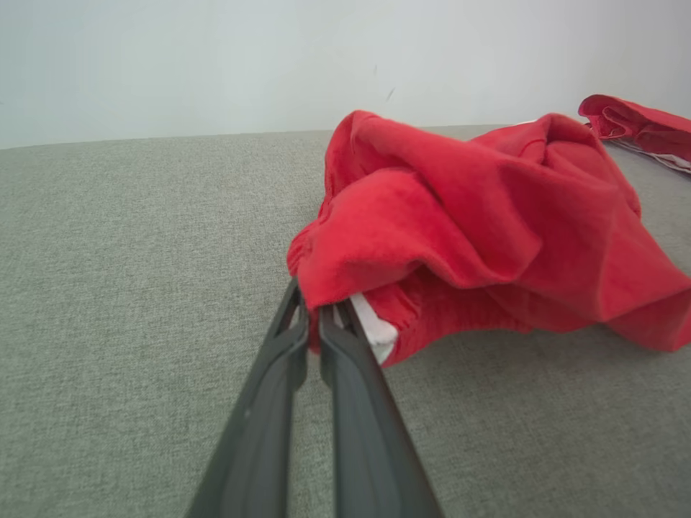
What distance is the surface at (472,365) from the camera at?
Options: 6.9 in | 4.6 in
6.9 in

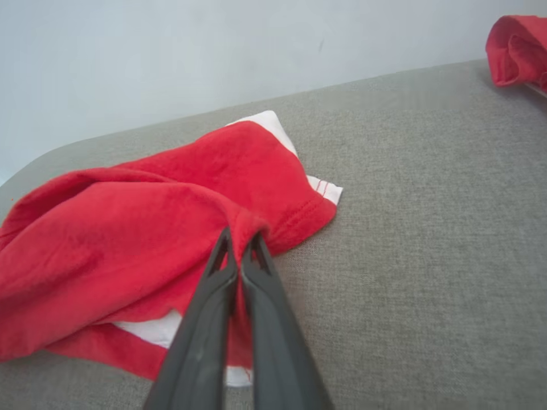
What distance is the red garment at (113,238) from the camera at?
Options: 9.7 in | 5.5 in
5.5 in

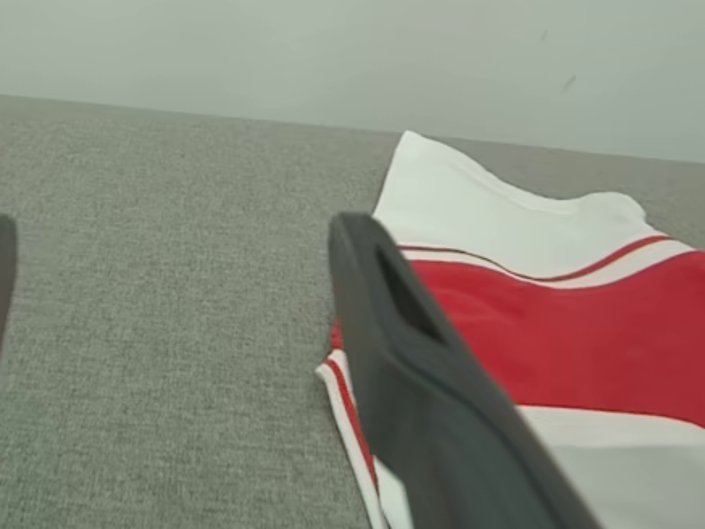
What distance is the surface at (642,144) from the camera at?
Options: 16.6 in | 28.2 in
28.2 in

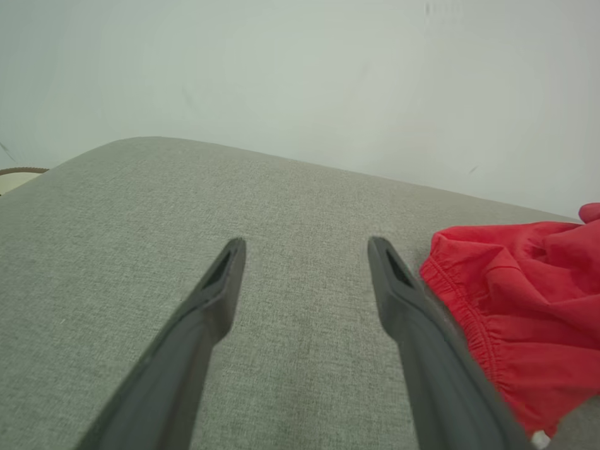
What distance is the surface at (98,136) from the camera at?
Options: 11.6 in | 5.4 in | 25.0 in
25.0 in

